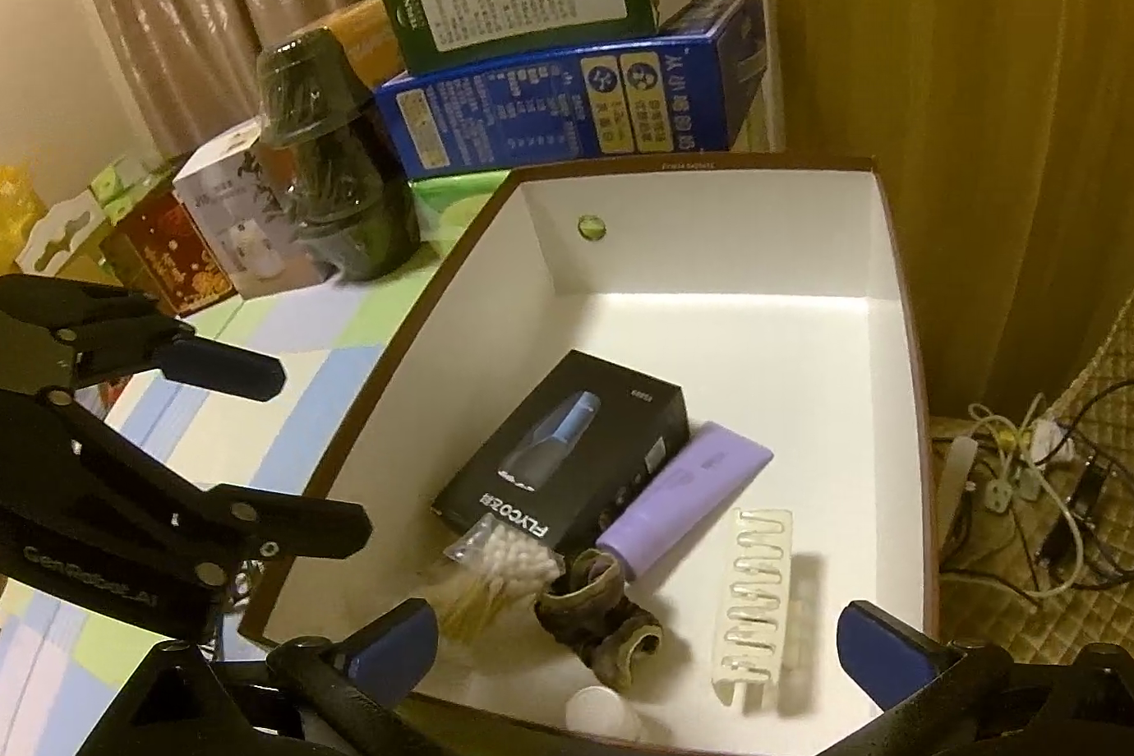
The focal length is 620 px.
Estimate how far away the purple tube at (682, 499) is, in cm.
33.0
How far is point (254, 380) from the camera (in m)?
0.205
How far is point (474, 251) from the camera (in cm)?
34.9
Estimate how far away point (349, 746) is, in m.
0.063
